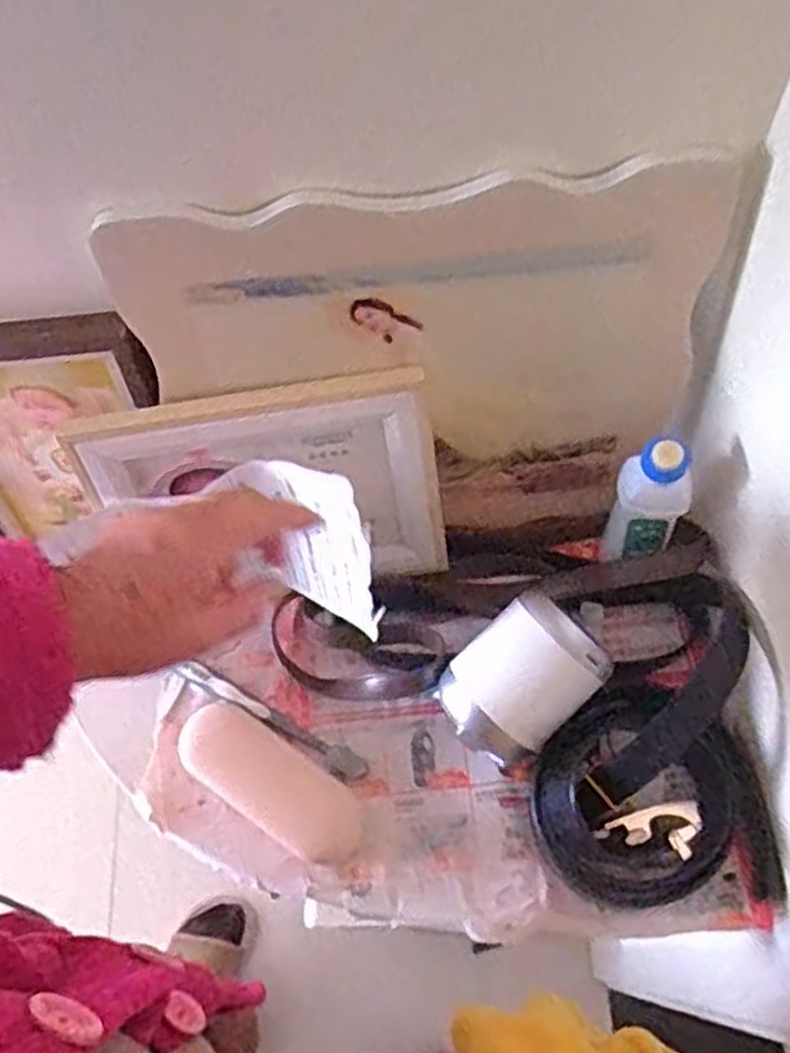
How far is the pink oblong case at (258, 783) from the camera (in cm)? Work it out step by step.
Edges: (186, 719), (359, 850)
True size: about 13.7 cm
Size in pixels = sqrt((359 - 186)^2 + (850 - 719)^2) = 217 px
Focal length: about 850 px
Depth = focal length * true size / size in pixels = 850 * 13.7 / 217 = 53.7 cm
